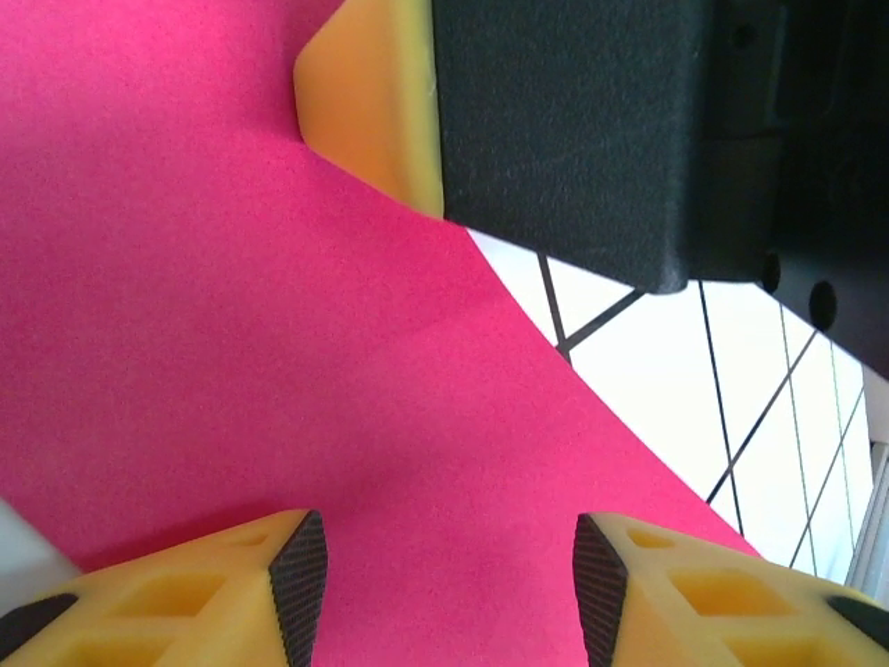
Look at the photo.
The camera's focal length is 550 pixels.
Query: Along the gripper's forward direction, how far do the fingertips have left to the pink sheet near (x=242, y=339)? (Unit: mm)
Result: 14 millimeters
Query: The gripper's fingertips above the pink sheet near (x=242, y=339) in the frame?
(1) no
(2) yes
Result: 1
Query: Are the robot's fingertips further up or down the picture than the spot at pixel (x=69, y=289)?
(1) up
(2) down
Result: 2
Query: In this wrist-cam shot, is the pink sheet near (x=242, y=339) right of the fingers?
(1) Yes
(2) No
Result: 2
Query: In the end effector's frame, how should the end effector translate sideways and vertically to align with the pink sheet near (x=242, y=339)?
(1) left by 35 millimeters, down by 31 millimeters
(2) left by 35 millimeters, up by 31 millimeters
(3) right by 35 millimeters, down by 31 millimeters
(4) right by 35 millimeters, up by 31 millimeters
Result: 2
